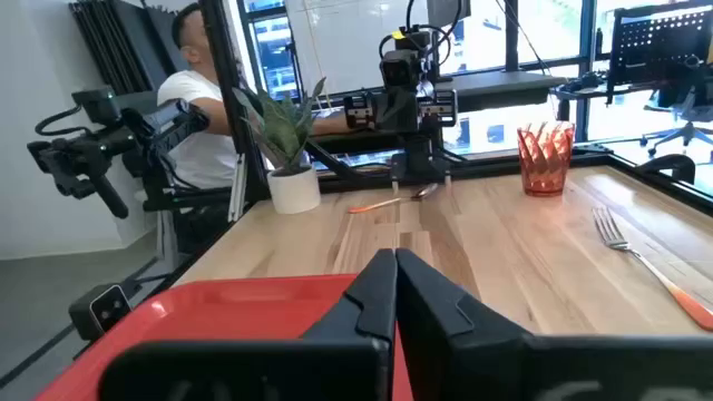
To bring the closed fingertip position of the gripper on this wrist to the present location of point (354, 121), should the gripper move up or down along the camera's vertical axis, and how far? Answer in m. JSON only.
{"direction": "up", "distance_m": 0.154}

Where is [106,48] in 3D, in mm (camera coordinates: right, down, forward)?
(-1753, -1048, 2449)

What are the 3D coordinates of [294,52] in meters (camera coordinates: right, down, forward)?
(-0.587, -1.271, 3.082)

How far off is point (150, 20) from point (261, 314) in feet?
9.93

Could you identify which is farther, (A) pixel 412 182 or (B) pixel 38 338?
(B) pixel 38 338

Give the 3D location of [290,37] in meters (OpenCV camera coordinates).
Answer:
(-0.656, -1.473, 3.230)

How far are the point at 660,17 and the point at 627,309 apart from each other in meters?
2.38

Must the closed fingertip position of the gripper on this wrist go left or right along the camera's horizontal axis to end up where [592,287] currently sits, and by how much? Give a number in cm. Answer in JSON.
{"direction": "right", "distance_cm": 22.9}

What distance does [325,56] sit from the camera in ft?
9.93

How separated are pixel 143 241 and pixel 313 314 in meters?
3.10

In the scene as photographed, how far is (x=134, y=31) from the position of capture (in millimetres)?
2464

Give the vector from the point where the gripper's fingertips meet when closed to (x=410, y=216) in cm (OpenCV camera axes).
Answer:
(6.8, 0.6, 50.4)

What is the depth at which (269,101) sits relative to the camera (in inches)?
25.69

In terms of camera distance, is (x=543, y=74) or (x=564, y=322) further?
(x=543, y=74)

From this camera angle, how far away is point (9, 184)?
8.508 ft

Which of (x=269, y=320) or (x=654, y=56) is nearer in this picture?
(x=269, y=320)

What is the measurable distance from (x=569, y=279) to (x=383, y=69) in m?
0.39

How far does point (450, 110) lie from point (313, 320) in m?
0.37

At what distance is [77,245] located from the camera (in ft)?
9.01

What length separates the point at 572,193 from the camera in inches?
24.15

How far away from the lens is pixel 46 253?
280.4 centimetres

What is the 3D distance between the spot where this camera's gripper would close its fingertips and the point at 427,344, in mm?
40

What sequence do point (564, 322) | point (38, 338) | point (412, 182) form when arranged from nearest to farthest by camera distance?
point (564, 322), point (412, 182), point (38, 338)

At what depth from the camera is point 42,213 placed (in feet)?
8.76

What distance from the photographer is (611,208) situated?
536 mm

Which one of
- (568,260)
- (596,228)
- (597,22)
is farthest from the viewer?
(597,22)

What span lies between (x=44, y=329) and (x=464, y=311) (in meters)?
2.69
